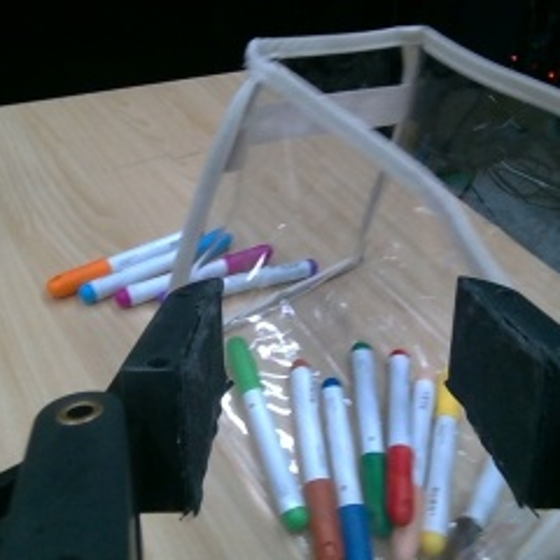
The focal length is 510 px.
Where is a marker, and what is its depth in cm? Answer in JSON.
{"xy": [290, 507], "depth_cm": 28.8}
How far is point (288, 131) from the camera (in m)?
0.339
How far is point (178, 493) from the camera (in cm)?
7.4
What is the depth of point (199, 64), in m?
1.205
